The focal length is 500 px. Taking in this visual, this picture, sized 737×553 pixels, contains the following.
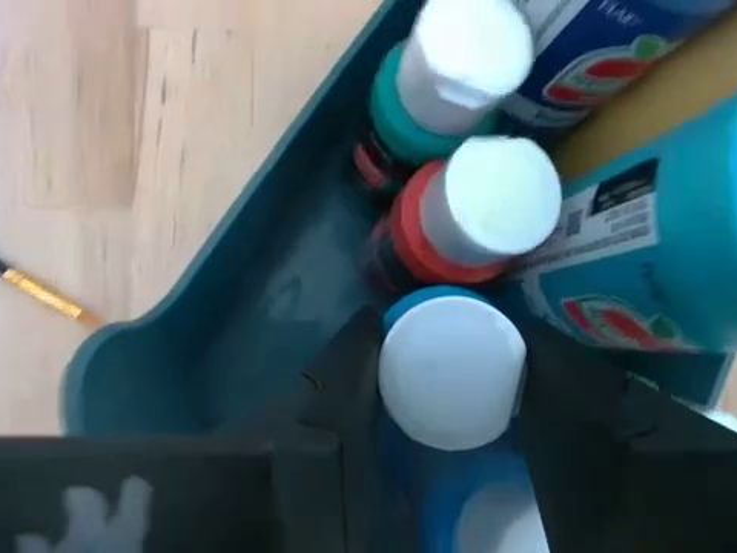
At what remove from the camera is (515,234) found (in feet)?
0.34

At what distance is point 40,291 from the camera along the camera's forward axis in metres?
0.18

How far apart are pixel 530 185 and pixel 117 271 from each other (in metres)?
0.15

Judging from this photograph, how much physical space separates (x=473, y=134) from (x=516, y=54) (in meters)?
0.02

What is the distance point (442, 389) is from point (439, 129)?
65 mm

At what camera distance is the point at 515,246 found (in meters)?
0.10

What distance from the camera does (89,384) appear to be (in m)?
0.10

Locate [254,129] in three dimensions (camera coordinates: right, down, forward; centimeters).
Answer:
(-4.4, -5.7, 19.9)

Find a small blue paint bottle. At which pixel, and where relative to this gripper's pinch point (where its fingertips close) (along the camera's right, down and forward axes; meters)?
[452,369], offset (-0.005, -0.003, -0.021)

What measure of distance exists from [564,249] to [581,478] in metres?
0.07

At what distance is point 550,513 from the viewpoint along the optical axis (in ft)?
0.26

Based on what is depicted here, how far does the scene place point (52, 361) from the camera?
0.574 feet

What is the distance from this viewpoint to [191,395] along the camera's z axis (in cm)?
16.5

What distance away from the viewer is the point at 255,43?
20.4cm

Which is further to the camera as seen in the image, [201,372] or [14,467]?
[201,372]

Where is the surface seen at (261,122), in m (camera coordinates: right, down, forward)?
(-0.041, -0.061, 0.200)

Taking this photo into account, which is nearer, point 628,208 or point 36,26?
point 628,208

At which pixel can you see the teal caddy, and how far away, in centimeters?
[215,292], 15.6 centimeters

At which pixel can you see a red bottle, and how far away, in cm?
[490,201], 10.4 cm

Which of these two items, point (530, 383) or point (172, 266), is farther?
point (172, 266)
